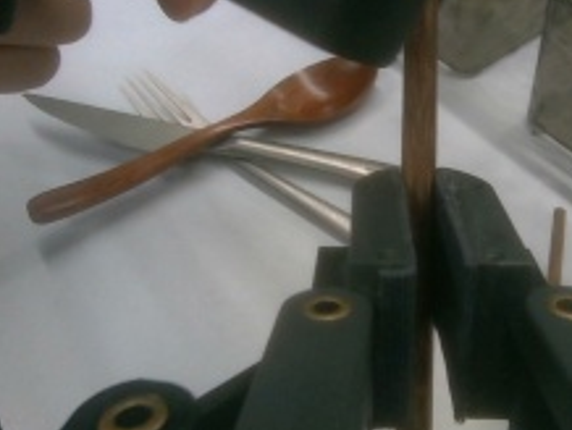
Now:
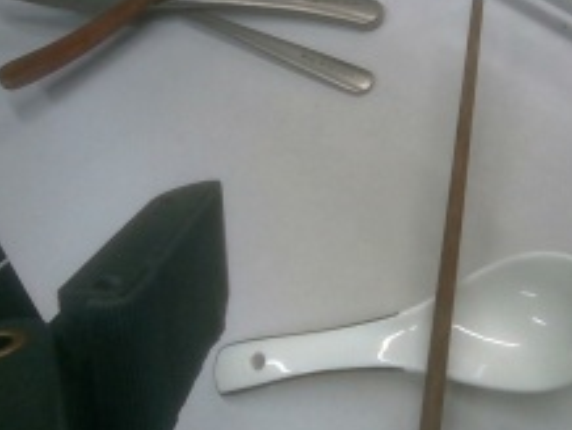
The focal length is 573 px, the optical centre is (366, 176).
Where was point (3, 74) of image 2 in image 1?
[34, 206]
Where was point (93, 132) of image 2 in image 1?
[120, 282]
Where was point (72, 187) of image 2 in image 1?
[89, 346]
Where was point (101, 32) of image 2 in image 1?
[146, 172]
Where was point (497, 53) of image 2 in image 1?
[566, 259]
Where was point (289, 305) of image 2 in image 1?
out of view
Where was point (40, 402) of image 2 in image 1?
on the gripper
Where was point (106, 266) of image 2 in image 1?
on the gripper
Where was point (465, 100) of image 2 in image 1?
hidden
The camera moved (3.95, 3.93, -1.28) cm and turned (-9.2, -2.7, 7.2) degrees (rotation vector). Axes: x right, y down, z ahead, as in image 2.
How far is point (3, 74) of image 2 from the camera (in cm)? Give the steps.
Match in image 1: (34, 206)
Lens distortion: small
Without the rotation = (34, 206) rotated by (9.2, 2.7, -7.2) degrees = (70, 153)
Disparity in y = 153 - 74 = 79 px
Pixels from centre = 153 - 176 = -23 px
Depth = (focal length × move down - pixels from centre × move ahead) / disparity = (573 × 3.93 - (-23) × (-1.28)) / 79 = (2251.89 - 29.44) / 79 = 2222.45 / 79 = 28.1 cm
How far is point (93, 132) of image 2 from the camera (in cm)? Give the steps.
Match in image 1: (120, 282)
Lens distortion: small
Without the rotation = (120, 282) rotated by (9.2, 2.7, -7.2) degrees = (165, 215)
Disparity in y = 215 - 132 = 83 px
Pixels from centre = 215 - 176 = 39 px
Depth = (focal length × move down - pixels from centre × move ahead) / disparity = (573 × 3.93 - 39 × (-1.28)) / 83 = (2251.89 - (-49.92)) / 83 = 2301.81 / 83 = 27.7 cm
